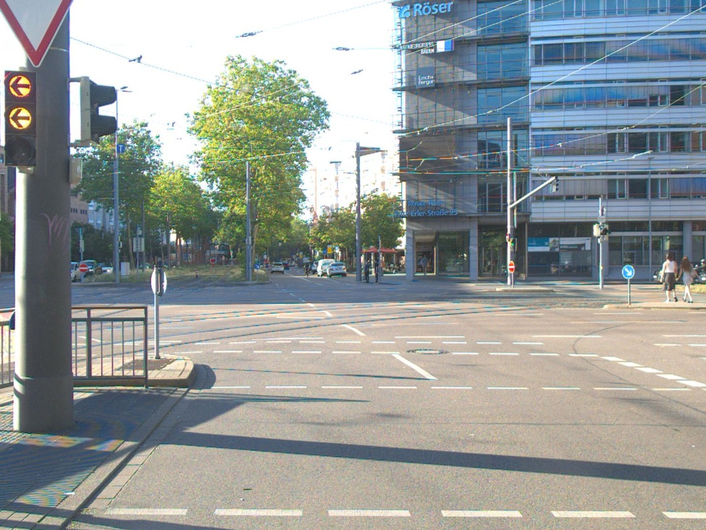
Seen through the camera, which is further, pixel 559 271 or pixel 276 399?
pixel 559 271

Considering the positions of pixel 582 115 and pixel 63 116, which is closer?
pixel 63 116

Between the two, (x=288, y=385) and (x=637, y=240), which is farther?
(x=637, y=240)

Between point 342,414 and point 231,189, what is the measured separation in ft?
194

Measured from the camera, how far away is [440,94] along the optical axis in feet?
210

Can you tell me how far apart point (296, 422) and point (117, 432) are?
5.64 feet

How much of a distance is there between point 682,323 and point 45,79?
17.4 m

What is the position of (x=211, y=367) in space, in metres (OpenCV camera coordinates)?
(-2.09, 1.45, 11.83)

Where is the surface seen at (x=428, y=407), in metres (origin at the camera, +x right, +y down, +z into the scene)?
(0.81, 1.47, 8.71)

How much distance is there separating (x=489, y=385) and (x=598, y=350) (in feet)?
17.1

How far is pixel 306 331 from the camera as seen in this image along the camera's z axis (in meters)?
18.5

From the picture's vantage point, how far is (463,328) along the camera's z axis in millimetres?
18616

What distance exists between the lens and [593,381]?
427 inches

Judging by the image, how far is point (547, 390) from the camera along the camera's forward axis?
996 cm

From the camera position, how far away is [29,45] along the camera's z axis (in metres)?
7.15

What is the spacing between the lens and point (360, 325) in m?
20.2

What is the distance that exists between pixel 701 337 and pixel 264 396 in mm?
11470

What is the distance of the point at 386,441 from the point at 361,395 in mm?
2363

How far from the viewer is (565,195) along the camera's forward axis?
6074 centimetres

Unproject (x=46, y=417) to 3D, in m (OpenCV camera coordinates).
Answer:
(-2.79, 1.32, 7.22)

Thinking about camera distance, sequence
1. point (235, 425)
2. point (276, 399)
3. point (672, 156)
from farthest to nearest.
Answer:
point (672, 156) > point (276, 399) > point (235, 425)

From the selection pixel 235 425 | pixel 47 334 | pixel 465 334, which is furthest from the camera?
pixel 465 334

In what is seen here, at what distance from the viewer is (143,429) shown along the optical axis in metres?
7.43
